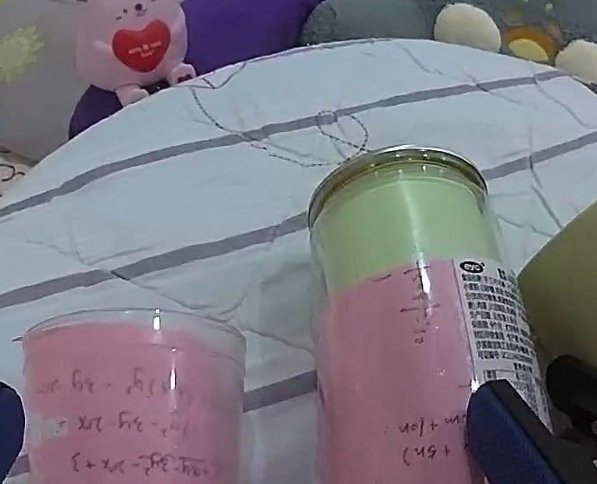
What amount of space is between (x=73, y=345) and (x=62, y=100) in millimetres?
774

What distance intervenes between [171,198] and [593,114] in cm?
25.4

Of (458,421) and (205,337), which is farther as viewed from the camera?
(205,337)

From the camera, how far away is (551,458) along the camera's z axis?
0.080 metres

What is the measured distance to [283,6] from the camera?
2.101 feet

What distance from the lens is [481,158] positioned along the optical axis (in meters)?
0.259

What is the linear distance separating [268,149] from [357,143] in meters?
0.044

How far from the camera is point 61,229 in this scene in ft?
0.724

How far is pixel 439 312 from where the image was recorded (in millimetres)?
134

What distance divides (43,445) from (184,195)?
13.7 cm

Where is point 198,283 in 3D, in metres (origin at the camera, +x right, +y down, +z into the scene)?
(-0.039, 0.016, 0.208)

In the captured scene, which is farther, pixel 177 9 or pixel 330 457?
pixel 177 9

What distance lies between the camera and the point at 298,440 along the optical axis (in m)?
0.172

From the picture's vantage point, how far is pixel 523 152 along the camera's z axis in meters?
0.263

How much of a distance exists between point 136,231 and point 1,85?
78.5 cm

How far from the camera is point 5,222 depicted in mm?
224

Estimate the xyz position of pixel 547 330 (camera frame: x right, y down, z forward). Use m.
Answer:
(0.087, 0.031, 0.171)

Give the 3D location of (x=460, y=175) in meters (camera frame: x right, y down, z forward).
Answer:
(0.053, -0.021, 0.168)

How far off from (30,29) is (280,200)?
0.829m

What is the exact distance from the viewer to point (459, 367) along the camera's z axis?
0.125 meters

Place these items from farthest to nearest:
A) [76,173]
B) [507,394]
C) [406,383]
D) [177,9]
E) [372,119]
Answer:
[177,9] → [372,119] → [76,173] → [406,383] → [507,394]

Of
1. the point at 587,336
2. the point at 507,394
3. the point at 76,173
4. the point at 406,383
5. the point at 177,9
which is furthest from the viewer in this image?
the point at 177,9

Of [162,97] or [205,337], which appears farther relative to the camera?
[162,97]
